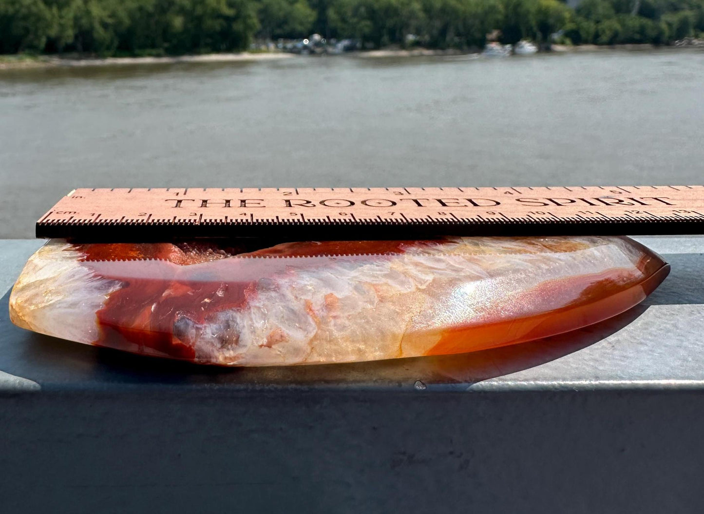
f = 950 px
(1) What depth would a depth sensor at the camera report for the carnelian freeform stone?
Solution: 18 centimeters
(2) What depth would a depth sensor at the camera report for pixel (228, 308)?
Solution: 17 centimeters
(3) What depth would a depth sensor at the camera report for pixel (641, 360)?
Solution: 18 centimeters
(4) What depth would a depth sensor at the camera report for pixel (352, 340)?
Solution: 17 centimeters
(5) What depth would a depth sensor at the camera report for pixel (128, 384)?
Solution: 17 centimeters
